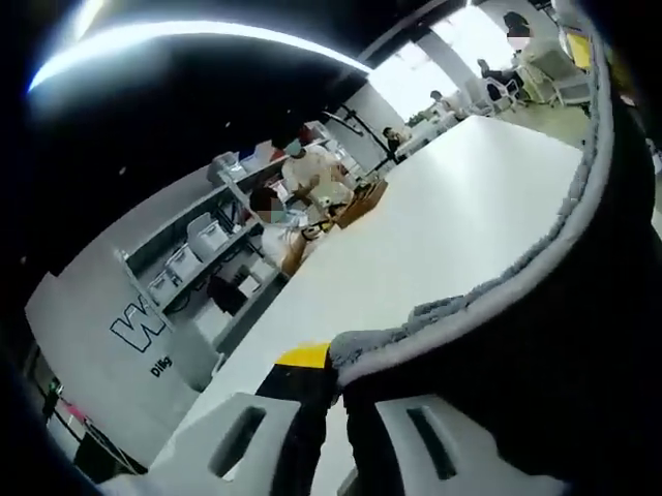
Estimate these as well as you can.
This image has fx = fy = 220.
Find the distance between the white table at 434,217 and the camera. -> 18.9 inches
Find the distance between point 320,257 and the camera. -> 40.5 inches
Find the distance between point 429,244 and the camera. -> 16.1 inches
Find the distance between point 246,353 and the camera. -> 25.5 inches
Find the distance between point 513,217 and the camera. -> 10.2 inches
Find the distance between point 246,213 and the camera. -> 107.2 inches
